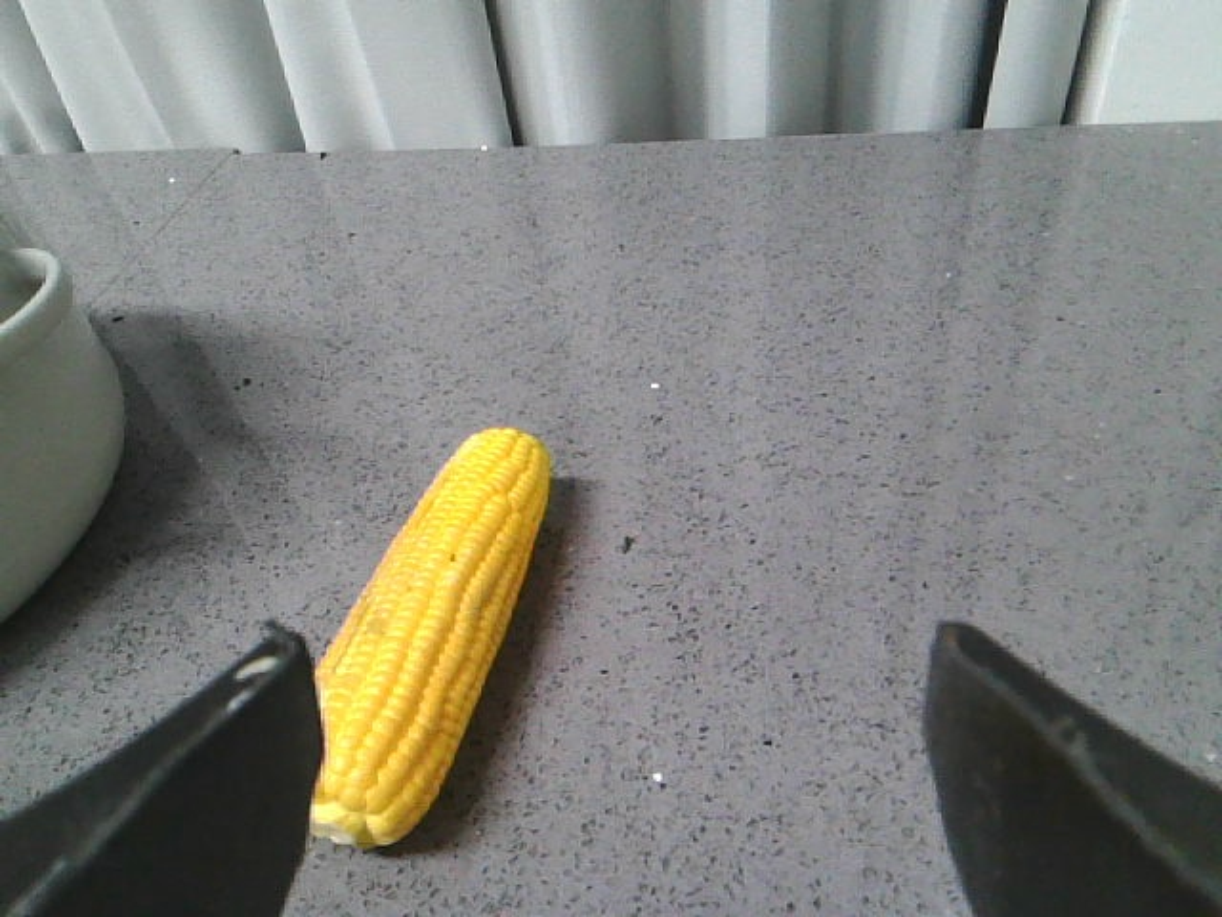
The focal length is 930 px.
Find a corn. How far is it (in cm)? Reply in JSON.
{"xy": [405, 667], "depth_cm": 28.0}
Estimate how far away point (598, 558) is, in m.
0.36
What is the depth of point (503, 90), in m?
0.62
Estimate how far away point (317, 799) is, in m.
0.26
